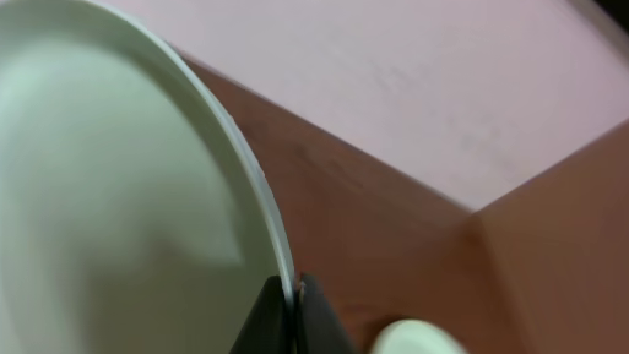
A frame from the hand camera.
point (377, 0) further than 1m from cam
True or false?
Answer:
false
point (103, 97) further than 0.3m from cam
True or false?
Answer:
false
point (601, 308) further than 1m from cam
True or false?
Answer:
false
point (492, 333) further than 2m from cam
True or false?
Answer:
false
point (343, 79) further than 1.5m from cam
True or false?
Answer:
false
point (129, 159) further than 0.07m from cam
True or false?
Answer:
true
